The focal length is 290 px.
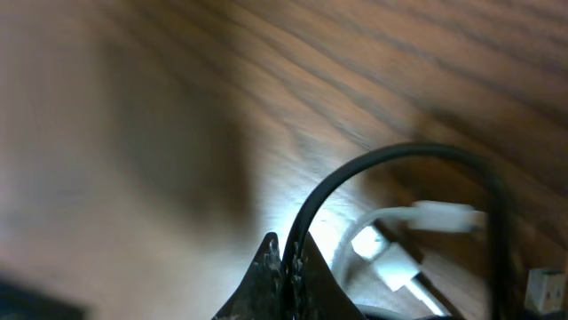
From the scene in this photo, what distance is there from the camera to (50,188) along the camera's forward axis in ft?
0.877

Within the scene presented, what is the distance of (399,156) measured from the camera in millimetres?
116

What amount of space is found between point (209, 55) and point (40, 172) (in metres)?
0.234

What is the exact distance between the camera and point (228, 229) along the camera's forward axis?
16.5 centimetres

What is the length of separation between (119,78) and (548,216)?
0.245 meters

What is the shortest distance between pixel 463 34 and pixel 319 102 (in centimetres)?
6.0

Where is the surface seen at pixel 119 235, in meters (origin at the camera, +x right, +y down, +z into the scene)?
(-0.123, 0.058, 0.218)

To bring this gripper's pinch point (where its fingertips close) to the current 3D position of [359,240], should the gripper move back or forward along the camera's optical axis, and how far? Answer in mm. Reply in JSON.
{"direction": "forward", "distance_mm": 32}

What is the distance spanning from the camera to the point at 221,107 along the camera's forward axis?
16.1 centimetres

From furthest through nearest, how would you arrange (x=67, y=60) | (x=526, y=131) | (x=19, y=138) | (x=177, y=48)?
(x=19, y=138), (x=67, y=60), (x=177, y=48), (x=526, y=131)

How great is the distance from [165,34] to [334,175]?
0.138 m

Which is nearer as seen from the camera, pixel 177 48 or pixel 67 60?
pixel 177 48

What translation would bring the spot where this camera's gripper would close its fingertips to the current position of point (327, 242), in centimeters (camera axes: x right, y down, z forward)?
(2.2, 0.4, 3.9)

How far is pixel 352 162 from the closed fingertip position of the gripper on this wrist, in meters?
0.055

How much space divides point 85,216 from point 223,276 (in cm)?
15.0

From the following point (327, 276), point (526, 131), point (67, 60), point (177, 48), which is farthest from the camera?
point (67, 60)

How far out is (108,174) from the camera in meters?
0.219

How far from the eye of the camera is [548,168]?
0.095 meters

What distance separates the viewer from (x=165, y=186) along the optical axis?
0.188 m

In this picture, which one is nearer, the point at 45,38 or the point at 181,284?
the point at 181,284

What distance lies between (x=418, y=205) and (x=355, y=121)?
0.043 m

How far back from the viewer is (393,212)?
11.9 cm

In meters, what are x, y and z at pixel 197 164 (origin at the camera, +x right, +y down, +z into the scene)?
(-0.050, 0.004, 0.173)

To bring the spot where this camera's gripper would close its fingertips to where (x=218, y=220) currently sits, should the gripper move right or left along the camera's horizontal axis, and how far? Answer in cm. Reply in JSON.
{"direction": "left", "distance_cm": 3.6}

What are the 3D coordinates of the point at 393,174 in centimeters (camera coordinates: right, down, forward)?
(4.6, 0.6, 11.8)

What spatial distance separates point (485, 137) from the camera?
103mm
